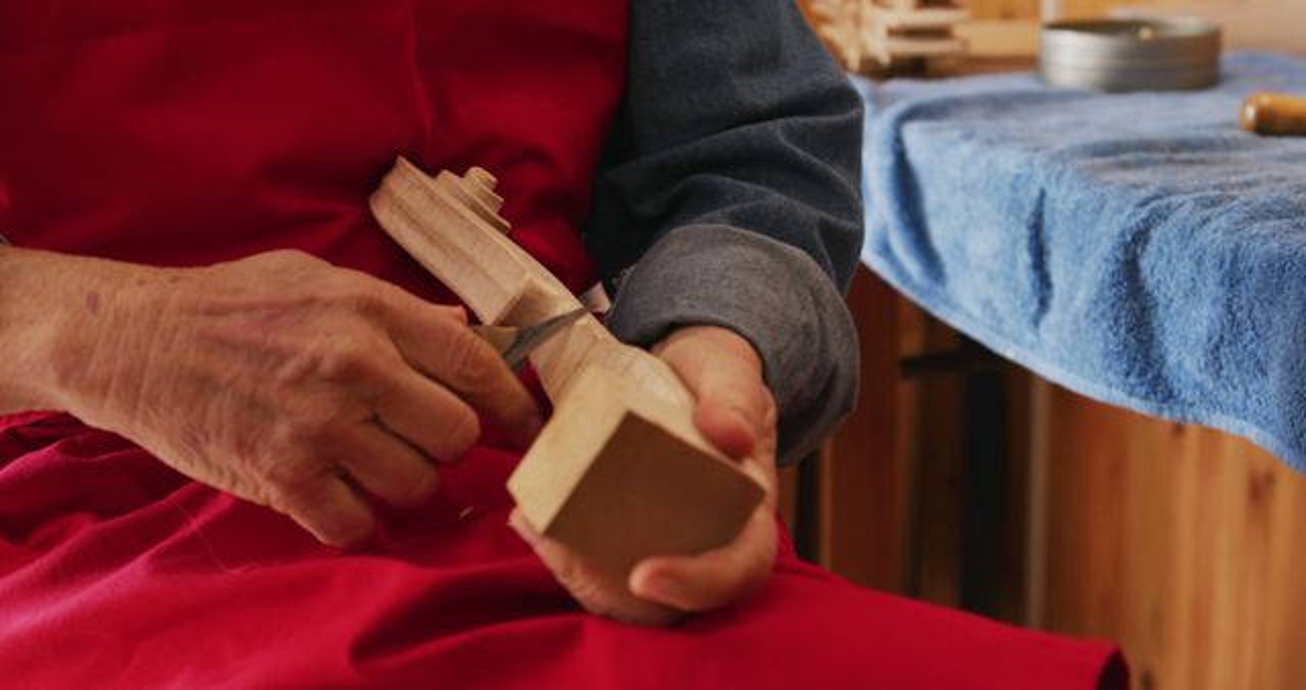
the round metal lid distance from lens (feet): 5.2
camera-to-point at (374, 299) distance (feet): 2.9
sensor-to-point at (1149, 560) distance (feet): 6.2
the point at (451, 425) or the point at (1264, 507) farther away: point at (1264, 507)
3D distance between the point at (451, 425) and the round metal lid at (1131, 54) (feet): 2.7
